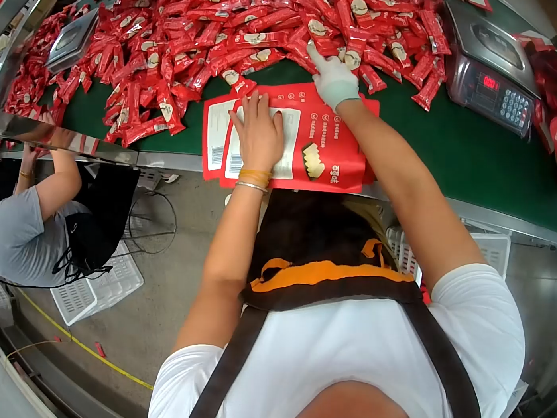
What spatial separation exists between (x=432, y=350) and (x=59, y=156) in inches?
35.26

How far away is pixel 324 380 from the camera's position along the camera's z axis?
17.4 centimetres

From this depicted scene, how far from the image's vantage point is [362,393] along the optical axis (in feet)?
0.492

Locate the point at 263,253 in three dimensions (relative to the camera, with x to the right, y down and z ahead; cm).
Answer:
(-3.1, 9.7, 52.9)

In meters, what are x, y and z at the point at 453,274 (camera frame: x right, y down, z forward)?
(0.189, 0.068, 0.207)

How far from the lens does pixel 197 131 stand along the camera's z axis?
543 mm

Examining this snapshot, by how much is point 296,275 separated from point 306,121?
1.030 feet

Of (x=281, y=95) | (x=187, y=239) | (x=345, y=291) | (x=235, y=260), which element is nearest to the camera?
(x=345, y=291)

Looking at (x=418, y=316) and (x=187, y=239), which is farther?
(x=187, y=239)

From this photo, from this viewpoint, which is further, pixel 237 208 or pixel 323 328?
pixel 237 208

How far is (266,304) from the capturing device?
10.65 inches

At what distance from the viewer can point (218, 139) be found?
0.520m

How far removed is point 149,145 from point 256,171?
33.4 centimetres

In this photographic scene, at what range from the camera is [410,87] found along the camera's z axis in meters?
0.477

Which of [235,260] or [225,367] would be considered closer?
[225,367]

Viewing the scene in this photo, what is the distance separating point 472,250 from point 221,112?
54.4cm

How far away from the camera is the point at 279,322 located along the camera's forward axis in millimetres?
248

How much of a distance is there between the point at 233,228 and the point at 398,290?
273 millimetres

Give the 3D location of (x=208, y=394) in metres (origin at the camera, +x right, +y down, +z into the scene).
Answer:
(-0.066, 0.181, 0.182)

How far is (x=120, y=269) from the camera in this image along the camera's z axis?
1187 millimetres

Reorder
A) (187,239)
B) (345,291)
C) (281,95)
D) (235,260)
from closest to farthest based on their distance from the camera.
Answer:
1. (345,291)
2. (235,260)
3. (281,95)
4. (187,239)

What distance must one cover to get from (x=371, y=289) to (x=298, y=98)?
42.4 cm

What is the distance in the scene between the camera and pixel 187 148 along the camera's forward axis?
0.540 meters
